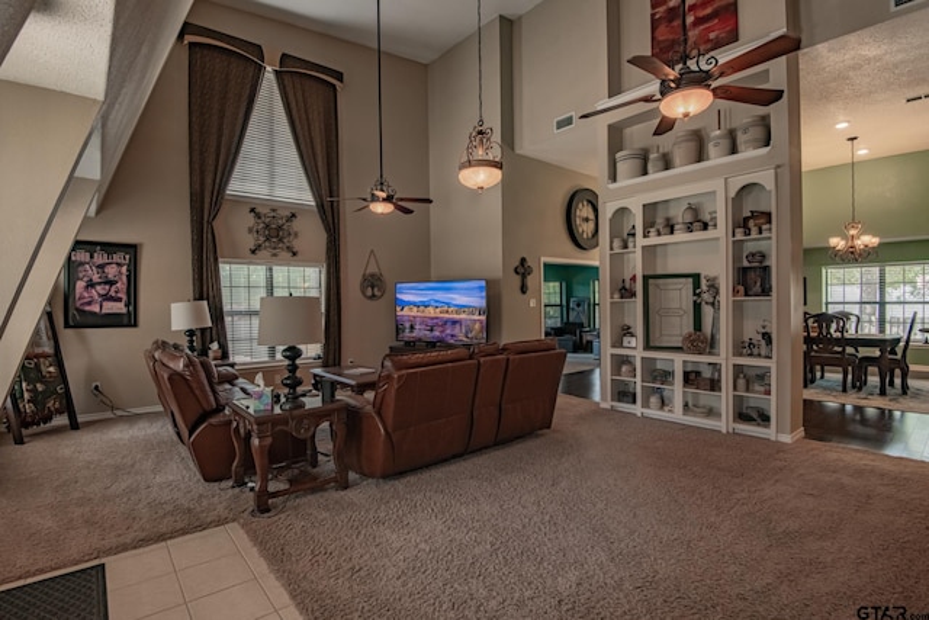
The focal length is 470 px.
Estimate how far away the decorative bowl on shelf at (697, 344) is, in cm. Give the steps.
Edge pixels: (681, 342), (709, 342)
Real size ≈ 28.2 cm
Apparent size = 709 - 681 = 28 px
Depth = focal length · real size / apparent size = 470 · 28.2 / 28 = 473.4 cm
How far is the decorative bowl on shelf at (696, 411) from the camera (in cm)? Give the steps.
Edge pixels: (683, 409), (713, 413)
Real size ≈ 32.0 cm
Apparent size = √((713 - 683)² + (413 - 409)²) = 30 px
Depth = focal length · real size / apparent size = 470 · 32.0 / 30 = 501.3 cm
